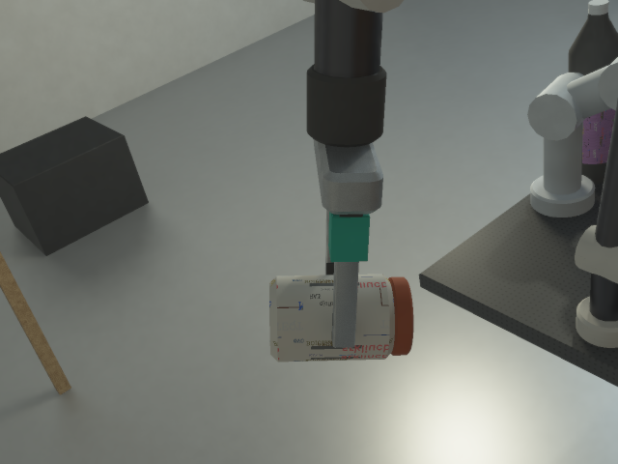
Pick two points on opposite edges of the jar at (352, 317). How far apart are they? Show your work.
True span ≈ 11.3 cm
Opposite edges: (269, 319), (412, 316)
Apparent span = sqrt((412 - 269)^2 + (319 - 316)^2) = 143 px
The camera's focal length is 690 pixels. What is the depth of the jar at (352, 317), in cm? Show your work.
Distance from the camera = focal length * true span / apparent span = 690 * 11.3 / 143 = 54.5 cm
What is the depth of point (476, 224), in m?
2.448
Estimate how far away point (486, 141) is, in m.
2.942
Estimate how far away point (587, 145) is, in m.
1.207
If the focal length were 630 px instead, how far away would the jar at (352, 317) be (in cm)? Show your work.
Distance from the camera = focal length * true span / apparent span = 630 * 11.3 / 143 = 49.8 cm
